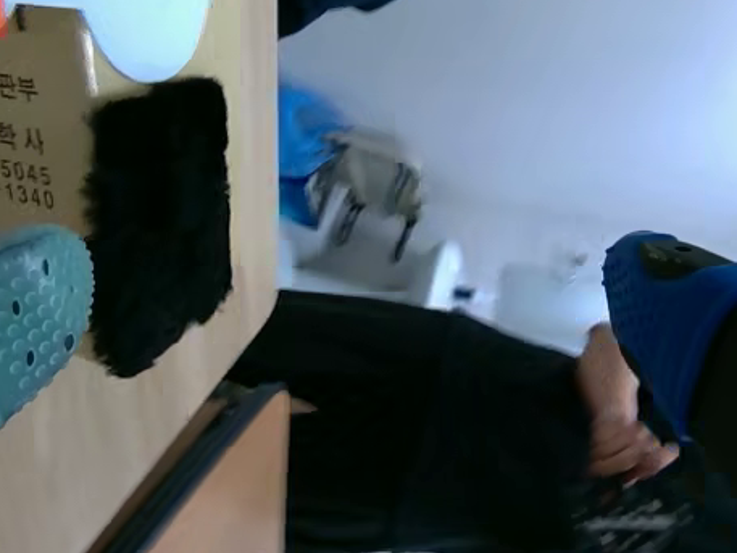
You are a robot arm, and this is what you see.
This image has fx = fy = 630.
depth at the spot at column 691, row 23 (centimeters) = 129.9
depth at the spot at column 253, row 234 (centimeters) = 56.3
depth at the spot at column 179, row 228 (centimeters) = 22.7
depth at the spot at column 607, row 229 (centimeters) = 250.5
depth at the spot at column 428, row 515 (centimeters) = 84.1
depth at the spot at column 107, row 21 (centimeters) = 18.7
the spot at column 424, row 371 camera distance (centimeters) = 84.9
